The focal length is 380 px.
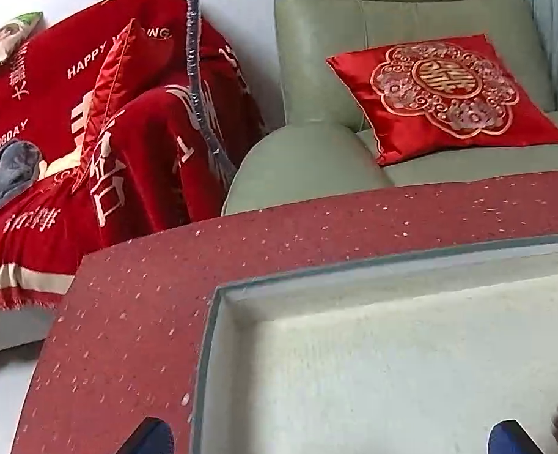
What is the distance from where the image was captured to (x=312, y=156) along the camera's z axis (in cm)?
60.9

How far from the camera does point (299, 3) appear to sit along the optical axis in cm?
89.4

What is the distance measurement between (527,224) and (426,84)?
1.627ft

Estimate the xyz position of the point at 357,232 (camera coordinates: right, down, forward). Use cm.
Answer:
(6.5, 0.4, 31.0)

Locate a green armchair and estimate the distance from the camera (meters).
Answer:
(387, 17), 0.871 meters

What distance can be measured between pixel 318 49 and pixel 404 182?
0.50 m

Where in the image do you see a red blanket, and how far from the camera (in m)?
(38, 139), 1.153 m

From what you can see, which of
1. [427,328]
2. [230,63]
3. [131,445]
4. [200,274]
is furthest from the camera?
[230,63]

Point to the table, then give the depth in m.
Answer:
(118, 360), 0.244 m

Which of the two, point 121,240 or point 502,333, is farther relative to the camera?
point 121,240

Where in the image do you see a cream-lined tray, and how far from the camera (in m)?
(228,335), 0.216 m

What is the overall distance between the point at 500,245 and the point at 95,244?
2.376 feet

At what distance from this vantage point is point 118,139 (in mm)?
612

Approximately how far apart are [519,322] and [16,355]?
4.920ft

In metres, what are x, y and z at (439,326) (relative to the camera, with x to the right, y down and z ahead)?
(0.096, 0.057, 0.205)

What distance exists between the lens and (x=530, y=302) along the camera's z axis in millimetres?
203

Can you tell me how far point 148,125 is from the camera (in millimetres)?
616

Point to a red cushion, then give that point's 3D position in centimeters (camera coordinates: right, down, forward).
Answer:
(442,93), at (30.1, -27.4, 65.7)

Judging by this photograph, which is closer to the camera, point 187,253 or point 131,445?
point 131,445

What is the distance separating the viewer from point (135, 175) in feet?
2.11

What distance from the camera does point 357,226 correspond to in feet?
1.03

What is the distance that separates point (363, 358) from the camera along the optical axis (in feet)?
0.65
